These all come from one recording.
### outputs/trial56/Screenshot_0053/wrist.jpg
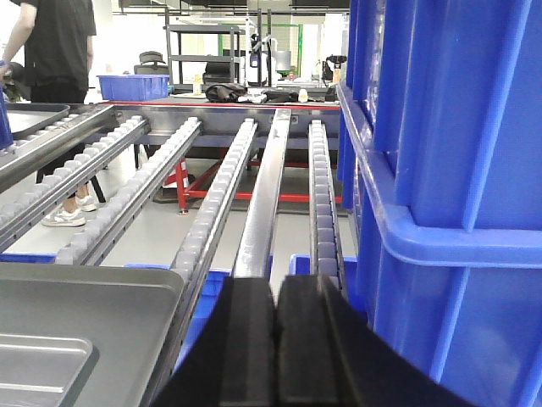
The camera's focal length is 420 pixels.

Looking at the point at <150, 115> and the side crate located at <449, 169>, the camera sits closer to the side crate located at <449, 169>.
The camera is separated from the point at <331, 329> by 88mm.
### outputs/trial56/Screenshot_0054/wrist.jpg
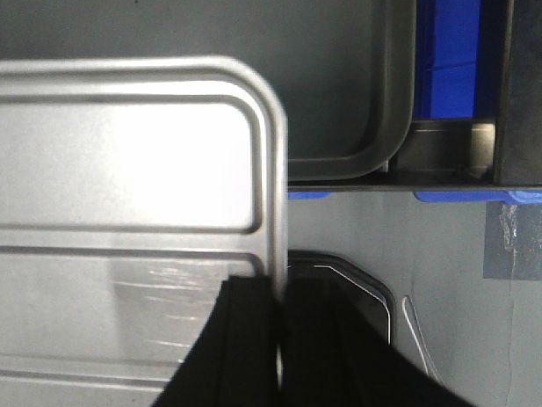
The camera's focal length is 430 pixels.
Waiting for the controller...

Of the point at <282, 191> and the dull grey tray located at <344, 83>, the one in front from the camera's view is the point at <282, 191>.
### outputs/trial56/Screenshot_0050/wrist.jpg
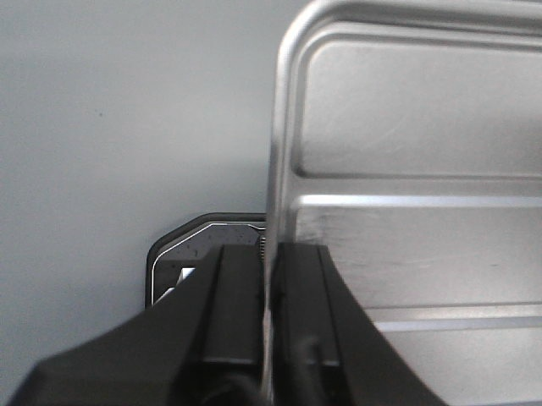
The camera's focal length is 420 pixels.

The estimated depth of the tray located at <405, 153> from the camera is 130mm.
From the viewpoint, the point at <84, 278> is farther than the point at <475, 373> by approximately 810mm.
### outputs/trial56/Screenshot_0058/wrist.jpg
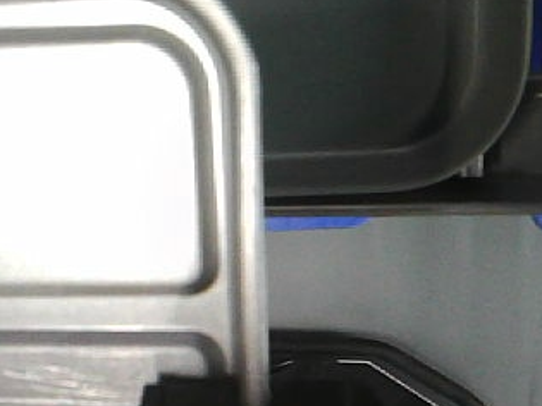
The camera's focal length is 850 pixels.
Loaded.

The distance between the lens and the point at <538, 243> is 950mm.
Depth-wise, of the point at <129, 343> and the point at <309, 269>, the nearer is the point at <129, 343>.
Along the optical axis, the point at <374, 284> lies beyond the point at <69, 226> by 885mm.
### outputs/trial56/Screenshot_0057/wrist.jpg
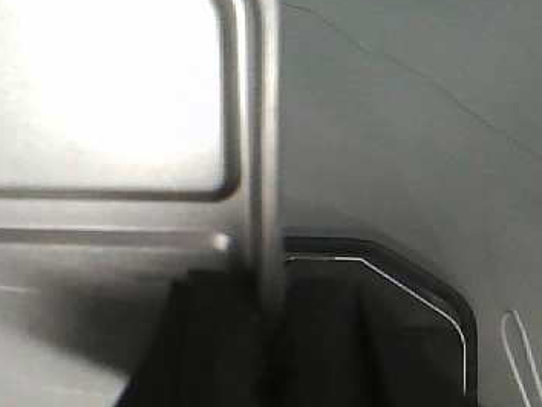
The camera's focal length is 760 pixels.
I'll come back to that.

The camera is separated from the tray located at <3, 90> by 114mm.
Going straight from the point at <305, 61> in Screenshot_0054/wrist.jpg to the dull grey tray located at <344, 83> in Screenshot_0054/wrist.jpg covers 26mm.
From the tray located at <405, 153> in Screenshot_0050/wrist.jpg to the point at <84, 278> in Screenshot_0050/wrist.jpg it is 977mm.
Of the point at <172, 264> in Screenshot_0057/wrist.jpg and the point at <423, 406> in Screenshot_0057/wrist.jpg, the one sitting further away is the point at <172, 264> in Screenshot_0057/wrist.jpg.
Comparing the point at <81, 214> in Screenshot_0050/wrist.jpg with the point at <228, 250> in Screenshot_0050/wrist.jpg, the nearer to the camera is the point at <228, 250> in Screenshot_0050/wrist.jpg.
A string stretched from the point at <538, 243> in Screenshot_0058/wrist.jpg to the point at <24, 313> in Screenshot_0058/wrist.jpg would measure 880mm.
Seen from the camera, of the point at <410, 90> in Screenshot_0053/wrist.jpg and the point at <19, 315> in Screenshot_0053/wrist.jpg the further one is the point at <19, 315> in Screenshot_0053/wrist.jpg.
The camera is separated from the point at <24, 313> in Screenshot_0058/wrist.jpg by 135mm.
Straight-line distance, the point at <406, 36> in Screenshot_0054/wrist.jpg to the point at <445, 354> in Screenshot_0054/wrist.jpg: 1018mm.
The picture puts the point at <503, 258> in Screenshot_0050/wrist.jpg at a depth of 146mm.
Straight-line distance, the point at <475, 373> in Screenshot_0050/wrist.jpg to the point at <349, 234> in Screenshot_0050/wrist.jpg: 78mm.
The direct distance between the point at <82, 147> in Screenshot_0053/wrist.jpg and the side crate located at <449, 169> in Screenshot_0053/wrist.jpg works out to 948mm.
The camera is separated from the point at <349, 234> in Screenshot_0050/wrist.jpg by 136mm.
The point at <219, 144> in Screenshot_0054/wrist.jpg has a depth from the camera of 128mm.
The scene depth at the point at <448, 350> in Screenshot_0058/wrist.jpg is 980mm.
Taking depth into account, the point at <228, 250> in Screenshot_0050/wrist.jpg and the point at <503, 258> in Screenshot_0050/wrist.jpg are 98mm apart.
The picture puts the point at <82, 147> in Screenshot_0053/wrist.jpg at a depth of 1000mm.
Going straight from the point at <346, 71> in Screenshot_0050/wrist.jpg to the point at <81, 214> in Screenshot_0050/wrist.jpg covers 947mm.
